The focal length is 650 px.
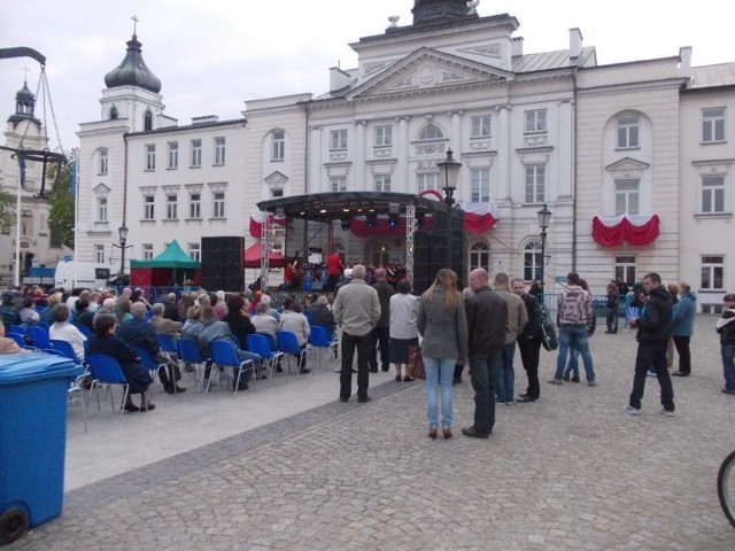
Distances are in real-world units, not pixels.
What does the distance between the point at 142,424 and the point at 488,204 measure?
2660 centimetres

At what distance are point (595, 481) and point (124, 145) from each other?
44.6m

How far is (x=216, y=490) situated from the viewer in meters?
5.38

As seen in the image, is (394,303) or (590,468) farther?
(394,303)

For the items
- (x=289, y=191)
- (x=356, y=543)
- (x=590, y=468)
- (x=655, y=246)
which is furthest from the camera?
(x=289, y=191)

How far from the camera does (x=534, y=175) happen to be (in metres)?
32.4

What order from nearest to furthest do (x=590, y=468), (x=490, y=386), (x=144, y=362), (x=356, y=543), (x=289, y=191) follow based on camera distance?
1. (x=356, y=543)
2. (x=590, y=468)
3. (x=490, y=386)
4. (x=144, y=362)
5. (x=289, y=191)

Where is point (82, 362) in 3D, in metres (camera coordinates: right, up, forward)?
(-3.94, -1.20, 9.02)

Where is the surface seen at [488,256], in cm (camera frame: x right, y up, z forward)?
(617, 96, 3328)

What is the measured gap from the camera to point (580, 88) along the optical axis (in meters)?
31.3

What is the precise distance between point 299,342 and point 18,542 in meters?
7.27

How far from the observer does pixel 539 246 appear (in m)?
31.9

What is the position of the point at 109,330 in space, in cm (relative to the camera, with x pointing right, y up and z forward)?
(-327, -69, 829)

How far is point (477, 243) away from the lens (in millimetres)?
33719

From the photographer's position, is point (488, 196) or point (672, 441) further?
point (488, 196)

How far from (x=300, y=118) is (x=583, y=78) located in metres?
15.9

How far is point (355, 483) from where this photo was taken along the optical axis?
18.2 ft

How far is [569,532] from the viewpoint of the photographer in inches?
183

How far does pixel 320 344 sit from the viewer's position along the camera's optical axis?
12.6 m

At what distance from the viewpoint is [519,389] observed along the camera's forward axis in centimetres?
1022

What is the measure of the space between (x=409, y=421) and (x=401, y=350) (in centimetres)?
267

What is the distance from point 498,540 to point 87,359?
579 cm
